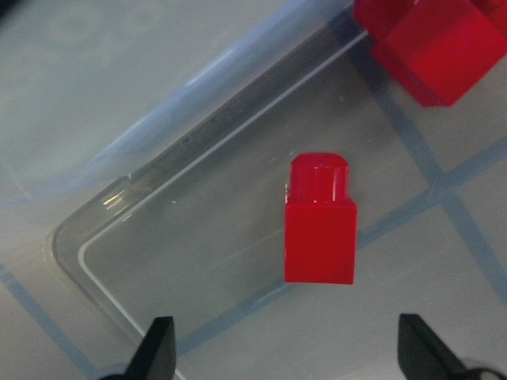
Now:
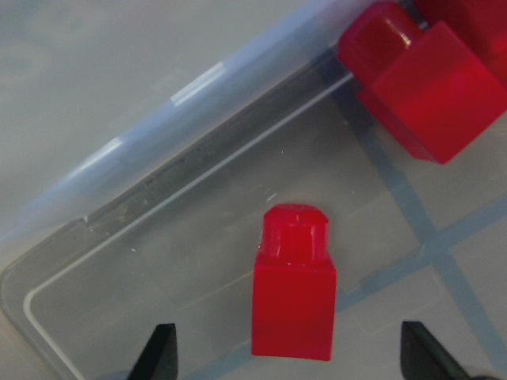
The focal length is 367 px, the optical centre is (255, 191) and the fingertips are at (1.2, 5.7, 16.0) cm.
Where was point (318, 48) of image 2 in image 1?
[335, 10]
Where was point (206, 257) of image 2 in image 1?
[238, 206]
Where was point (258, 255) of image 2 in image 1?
[288, 196]
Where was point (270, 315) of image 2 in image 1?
[301, 246]
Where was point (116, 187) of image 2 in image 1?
[158, 145]
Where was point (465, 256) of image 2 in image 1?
[470, 196]
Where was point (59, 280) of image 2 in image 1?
[108, 233]
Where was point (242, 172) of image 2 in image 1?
[268, 128]
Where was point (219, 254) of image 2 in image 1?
[249, 203]
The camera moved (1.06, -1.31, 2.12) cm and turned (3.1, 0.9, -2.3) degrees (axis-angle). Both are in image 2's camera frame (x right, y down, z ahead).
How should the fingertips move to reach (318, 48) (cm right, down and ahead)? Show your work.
Match in image 1: (335, 10)
Lens distortion: small
Without the rotation = (335, 10) rotated by (-3.1, -0.9, 2.3) degrees = (334, 38)
Parallax in x = 334 - 318 = 16 px
Pixels from centre = 334 - 255 = 79 px
Depth = (focal length × move right - pixels from centre × move ahead) / parallax = (367 × 1.06 - 79 × 2.12) / 16 = (389.02 - 167.48) / 16 = 221.54 / 16 = 13.8 cm
Right of the camera = (x - centre x) × depth / focal length = (318 - 255) × 13.8 / 367 = 2.4 cm
Down from the camera = (y - centre y) × depth / focal length = (48 - 191) × 13.8 / 367 = -5.4 cm
Offset = (right, down, depth) - fingertips = (2.4, -5.4, 13.8) - (1.2, 5.7, 16.0) = (1.2, -11.1, -2.2) cm
Would the fingertips close on that exact spot? no
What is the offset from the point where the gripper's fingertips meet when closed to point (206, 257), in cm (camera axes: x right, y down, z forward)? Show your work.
Match in image 1: (238, 206)
Lens distortion: small
Without the rotation = (238, 206) rotated by (-3.1, -0.9, 2.3) degrees = (231, 225)
Parallax in y = 225 - 257 = -32 px
Pixels from centre = 225 - 191 = 34 px
Depth = (focal length × move down - pixels from centre × move ahead) / parallax = (367 × (-1.31) - 34 × 2.12) / (-32) = (-480.77 - 72.08) / (-32) = -552.85 / (-32) = 17.3 cm
Right of the camera = (x - centre x) × depth / focal length = (206 - 255) × 17.3 / 367 = -2.3 cm
Down from the camera = (y - centre y) × depth / focal length = (257 - 191) × 17.3 / 367 = 3.1 cm
Offset = (right, down, depth) - fingertips = (-2.3, 3.1, 17.3) - (1.2, 5.7, 16.0) = (-3.5, -2.6, 1.3) cm
Would the fingertips close on that exact spot? no
